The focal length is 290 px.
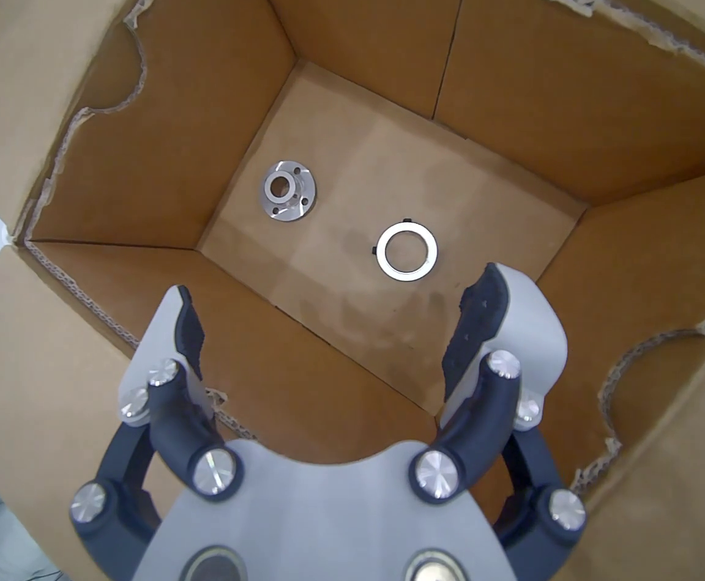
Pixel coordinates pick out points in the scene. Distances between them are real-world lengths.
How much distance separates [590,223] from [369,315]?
0.628 ft

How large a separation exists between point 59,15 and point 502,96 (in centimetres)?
26.5

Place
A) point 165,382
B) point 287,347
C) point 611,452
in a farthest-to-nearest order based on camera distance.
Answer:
point 287,347 → point 611,452 → point 165,382

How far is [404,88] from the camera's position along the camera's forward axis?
22.2 centimetres

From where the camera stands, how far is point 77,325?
13.7cm

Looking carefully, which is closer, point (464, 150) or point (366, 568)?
point (366, 568)

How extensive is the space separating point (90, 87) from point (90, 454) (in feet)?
0.63

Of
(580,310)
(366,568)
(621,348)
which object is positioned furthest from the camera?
(580,310)

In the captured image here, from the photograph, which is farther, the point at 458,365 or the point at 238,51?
the point at 238,51

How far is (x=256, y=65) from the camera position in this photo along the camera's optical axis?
219mm

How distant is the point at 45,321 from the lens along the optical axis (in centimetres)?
13.8

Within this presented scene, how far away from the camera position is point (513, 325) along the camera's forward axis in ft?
0.26

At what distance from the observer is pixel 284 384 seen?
0.18 meters

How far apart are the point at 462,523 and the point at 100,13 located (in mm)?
254

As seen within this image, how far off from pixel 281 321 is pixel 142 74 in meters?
0.20

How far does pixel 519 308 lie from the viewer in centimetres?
8.2

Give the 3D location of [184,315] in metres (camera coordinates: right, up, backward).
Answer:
(-0.057, -0.008, -0.095)

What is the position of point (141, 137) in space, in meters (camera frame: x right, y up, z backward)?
(-0.140, 0.101, -0.172)

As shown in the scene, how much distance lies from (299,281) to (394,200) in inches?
4.58

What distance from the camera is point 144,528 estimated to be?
6.1 centimetres

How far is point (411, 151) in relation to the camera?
0.825ft

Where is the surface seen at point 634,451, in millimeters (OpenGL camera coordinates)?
(104, -59, -105)
